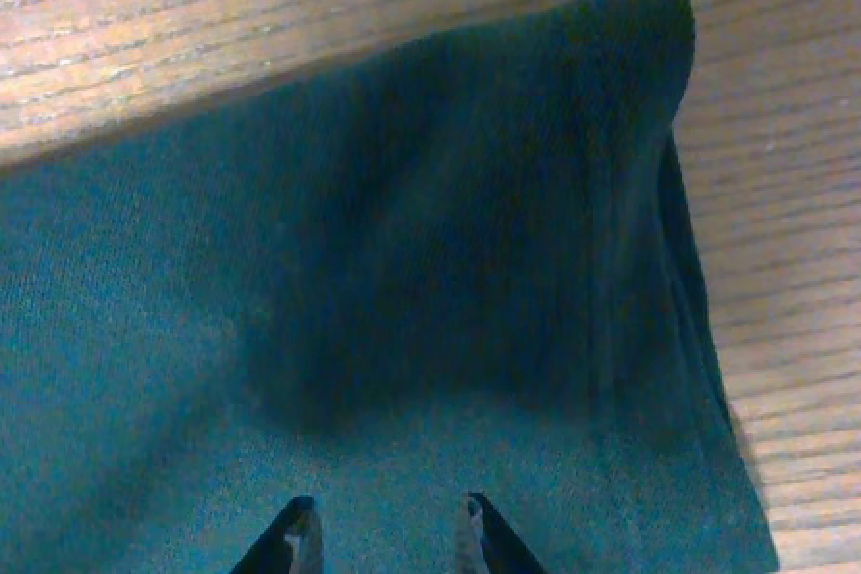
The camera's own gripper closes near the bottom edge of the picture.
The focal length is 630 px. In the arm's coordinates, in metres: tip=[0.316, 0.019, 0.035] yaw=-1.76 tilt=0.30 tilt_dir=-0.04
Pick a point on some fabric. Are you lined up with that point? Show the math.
Fabric: at (339, 297)
Where the gripper would land: (397, 450)
Error right in the picture ≈ -0.013 m
Error up in the picture ≈ 0.034 m
Picture right, in the arm's axes = (cos(yaw), sin(yaw)) = (cos(-1.76), sin(-1.76)) = (-0.188, -0.982)
Picture up, in the arm's axes = (-sin(yaw), cos(yaw)) = (0.982, -0.188)
Move = error right * picture right + error up * picture up = -0.013 * (-0.188, -0.982) + 0.034 * (0.982, -0.188) = (0.036, 0.006) m
New position = tip + move = (0.316, 0.019) + (0.036, 0.006) = (0.352, 0.025) m
Length of the move = sqrt(0.036^2 + 0.006^2) = 0.036 m
Lined up (within 0.02 m)? 0.036 >= 0.02, so no
